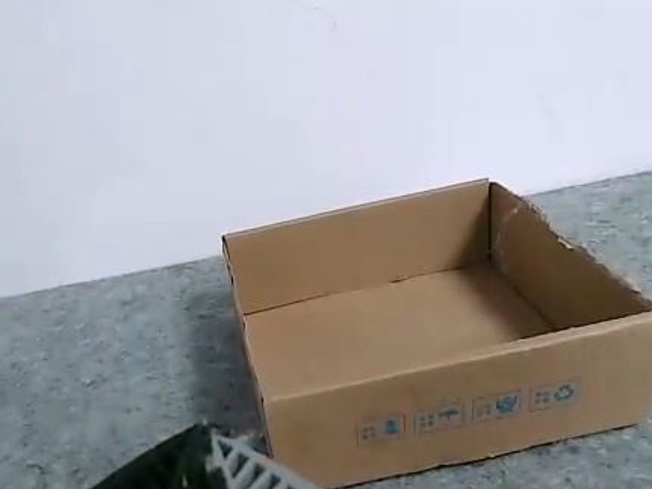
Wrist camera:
- width (the cardboard box at x=428, y=329) (cm): 17
- the cardboard box at x=428, y=329 distance to camera (cm): 36
